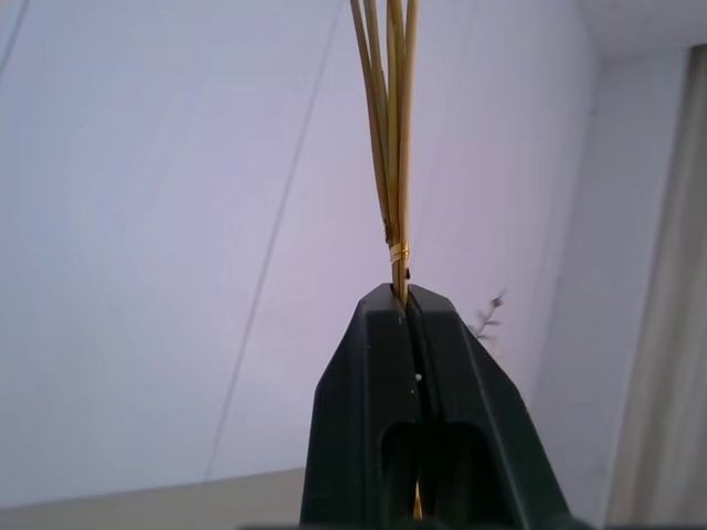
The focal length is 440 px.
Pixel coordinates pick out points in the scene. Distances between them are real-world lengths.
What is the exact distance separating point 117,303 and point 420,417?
0.582m

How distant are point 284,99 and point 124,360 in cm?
46.3

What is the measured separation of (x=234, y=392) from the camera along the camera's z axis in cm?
69.7

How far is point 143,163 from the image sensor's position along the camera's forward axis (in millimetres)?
556

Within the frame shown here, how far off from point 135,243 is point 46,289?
0.112 meters

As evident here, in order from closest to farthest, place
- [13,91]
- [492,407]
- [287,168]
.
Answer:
[492,407] < [13,91] < [287,168]

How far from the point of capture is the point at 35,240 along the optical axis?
0.482 meters

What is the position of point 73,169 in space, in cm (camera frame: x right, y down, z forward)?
(-32.7, -11.6, 50.0)

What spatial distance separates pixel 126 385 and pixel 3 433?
5.21 inches

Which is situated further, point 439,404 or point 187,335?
point 187,335

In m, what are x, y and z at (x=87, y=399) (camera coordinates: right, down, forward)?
(-0.333, 0.165, 0.537)

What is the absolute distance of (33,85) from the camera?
464 mm

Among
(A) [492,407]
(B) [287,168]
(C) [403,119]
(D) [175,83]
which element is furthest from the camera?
(B) [287,168]

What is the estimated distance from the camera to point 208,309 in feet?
2.128

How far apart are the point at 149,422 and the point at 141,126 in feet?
1.320

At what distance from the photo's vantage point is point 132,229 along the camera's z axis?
55.5 centimetres

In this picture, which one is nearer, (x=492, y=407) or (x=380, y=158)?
(x=492, y=407)

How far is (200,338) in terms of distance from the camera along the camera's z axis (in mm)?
643

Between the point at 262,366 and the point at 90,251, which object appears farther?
the point at 262,366

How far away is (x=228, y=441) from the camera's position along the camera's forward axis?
2.289ft

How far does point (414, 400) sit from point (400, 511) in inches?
0.65

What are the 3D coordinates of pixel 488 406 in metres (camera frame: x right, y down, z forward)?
(0.020, 0.021, 0.063)

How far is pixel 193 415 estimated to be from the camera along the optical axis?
64.9cm
